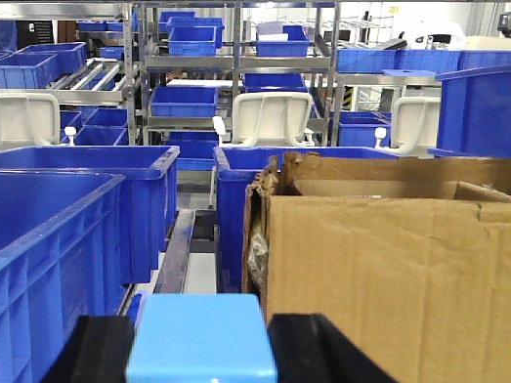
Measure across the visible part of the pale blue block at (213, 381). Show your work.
Actual size ≈ 2.7 cm
Edges: (126, 381), (276, 381)
Apparent size = 276 − 126 = 150 px
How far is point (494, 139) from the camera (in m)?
0.83
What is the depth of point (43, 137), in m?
2.12
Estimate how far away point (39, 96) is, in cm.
204.4
